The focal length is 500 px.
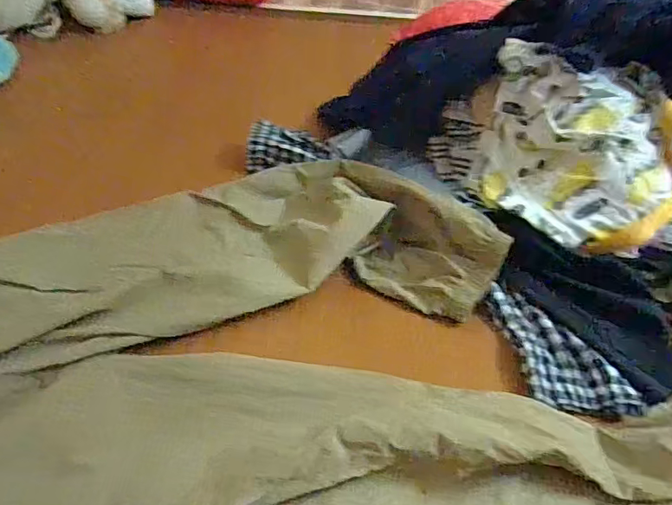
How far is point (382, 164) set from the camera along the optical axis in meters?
0.669

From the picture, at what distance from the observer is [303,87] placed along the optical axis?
118.7 cm

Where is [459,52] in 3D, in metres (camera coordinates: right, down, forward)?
(0.154, -0.251, 0.632)

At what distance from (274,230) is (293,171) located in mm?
103

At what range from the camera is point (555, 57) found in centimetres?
56.1

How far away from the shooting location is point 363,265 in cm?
58.9

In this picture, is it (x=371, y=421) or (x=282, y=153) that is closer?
(x=371, y=421)

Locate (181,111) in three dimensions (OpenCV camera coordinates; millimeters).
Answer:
(-359, -327, 1142)

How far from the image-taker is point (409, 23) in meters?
1.137

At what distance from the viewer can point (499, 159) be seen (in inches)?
23.13

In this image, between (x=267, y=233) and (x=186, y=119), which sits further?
(x=186, y=119)

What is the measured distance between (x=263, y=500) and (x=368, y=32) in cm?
108.1

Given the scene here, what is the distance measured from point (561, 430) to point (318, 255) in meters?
0.283

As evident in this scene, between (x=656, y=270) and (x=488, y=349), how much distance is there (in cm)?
26.1

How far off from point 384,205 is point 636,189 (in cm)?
27.2

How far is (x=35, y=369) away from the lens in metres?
0.427

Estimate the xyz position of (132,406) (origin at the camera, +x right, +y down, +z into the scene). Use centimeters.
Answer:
(-16.7, 12.6, 40.5)

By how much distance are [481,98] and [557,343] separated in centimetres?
29.9

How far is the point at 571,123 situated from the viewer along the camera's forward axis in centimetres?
55.8

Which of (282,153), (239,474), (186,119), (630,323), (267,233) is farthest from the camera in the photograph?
(186,119)

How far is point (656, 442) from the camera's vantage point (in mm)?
423

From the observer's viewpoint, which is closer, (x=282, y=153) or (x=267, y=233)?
(x=267, y=233)

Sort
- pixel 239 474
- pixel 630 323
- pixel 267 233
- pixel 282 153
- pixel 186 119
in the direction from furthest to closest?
pixel 186 119 → pixel 282 153 → pixel 267 233 → pixel 630 323 → pixel 239 474
